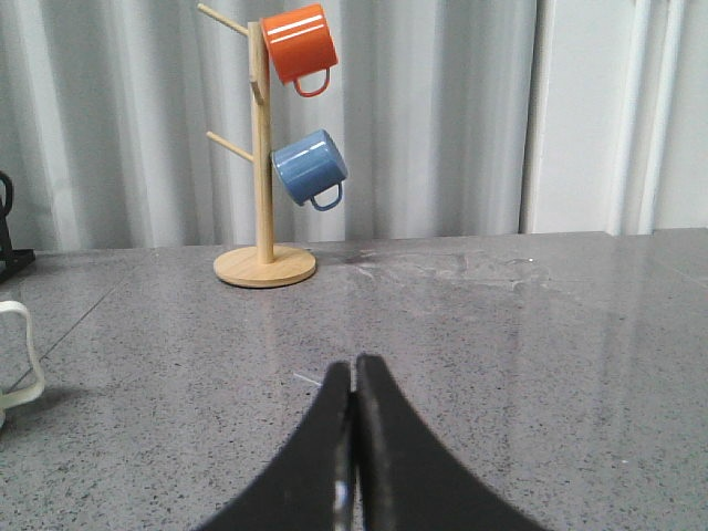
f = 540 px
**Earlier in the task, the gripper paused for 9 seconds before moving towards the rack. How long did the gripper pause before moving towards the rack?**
9 seconds

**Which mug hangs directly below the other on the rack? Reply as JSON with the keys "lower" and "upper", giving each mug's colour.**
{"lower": "blue", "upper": "orange"}

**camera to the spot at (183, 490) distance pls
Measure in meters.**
0.313

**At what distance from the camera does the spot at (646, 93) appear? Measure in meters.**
0.743

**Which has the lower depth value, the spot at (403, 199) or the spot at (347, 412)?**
spot at (347, 412)

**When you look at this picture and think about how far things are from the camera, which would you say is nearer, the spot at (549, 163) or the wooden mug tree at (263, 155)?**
wooden mug tree at (263, 155)

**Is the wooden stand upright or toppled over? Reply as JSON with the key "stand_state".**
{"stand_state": "upright"}

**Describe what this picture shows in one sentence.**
A wooden rack with an orange mug and a blue mug hanging on it stands on a grey speckled surface in front of a pale, ridged backdrop, with a dark gripper at the bottom of the view.

